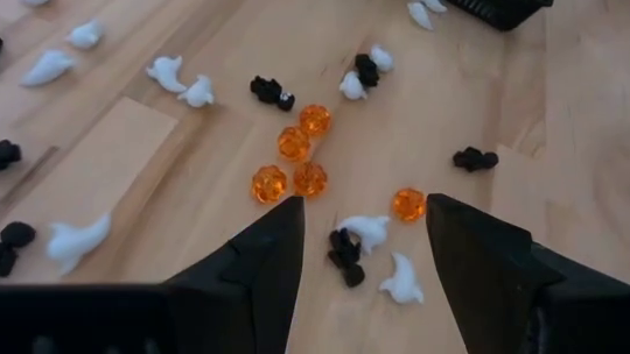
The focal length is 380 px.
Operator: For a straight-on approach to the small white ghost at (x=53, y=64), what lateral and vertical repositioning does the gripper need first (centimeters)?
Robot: left by 19.8 and up by 2.3
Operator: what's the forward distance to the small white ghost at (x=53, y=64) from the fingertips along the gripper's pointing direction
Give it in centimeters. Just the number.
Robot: 15.3
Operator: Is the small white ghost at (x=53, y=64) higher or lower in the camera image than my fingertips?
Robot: higher
